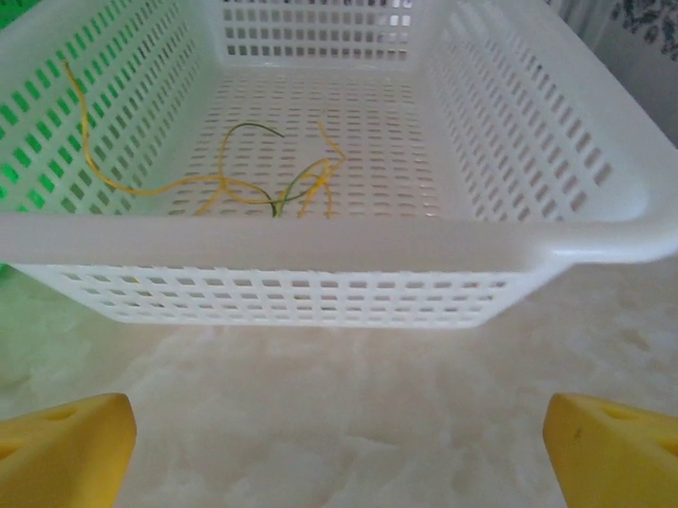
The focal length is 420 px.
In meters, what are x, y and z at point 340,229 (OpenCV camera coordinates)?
(0.000, -0.008, 0.108)

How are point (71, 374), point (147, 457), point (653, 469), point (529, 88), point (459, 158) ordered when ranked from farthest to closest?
1. point (459, 158)
2. point (529, 88)
3. point (71, 374)
4. point (147, 457)
5. point (653, 469)

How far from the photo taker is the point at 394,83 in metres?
0.375

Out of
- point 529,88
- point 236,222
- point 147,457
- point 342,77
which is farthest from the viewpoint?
point 342,77

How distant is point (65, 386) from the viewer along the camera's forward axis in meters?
0.187

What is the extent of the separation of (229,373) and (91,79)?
0.565 feet

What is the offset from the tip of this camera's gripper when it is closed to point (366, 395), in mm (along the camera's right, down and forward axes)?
(12, 27, 96)

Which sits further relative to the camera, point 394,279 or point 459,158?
point 459,158

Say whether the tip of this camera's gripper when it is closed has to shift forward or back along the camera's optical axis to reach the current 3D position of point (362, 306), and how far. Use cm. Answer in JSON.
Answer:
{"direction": "forward", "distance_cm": 7.3}

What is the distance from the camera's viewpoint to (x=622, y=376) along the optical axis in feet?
0.652

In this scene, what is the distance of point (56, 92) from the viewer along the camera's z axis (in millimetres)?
195

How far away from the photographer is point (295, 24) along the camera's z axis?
36.3cm

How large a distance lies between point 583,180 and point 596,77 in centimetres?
4.7

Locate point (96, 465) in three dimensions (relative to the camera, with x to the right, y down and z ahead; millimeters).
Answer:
(-47, 40, 80)

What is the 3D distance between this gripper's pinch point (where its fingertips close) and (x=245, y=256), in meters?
0.046

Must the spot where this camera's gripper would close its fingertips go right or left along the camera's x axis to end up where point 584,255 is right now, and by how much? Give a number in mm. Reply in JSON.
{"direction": "right", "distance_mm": 64}

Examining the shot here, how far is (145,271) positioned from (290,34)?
1.016ft

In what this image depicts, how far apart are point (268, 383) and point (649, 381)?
18.1 centimetres

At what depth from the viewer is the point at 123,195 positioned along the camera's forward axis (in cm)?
23.2

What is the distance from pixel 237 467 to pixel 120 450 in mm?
90

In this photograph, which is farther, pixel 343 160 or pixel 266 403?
pixel 343 160

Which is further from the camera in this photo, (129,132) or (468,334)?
(129,132)

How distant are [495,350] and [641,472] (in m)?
0.143

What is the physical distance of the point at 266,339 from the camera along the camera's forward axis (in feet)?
0.678

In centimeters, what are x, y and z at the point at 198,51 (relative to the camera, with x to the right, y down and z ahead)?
(-12.0, -17.6, 35.1)

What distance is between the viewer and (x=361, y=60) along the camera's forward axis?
38.0cm

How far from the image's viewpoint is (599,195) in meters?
0.152
